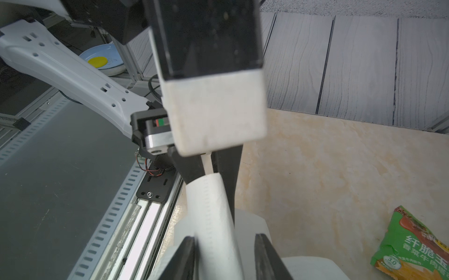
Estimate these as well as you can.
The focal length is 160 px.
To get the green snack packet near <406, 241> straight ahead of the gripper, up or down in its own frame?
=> Move the gripper down.
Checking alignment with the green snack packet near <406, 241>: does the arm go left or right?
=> My answer: right.
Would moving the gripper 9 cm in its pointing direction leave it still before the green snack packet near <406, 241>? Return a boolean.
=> True
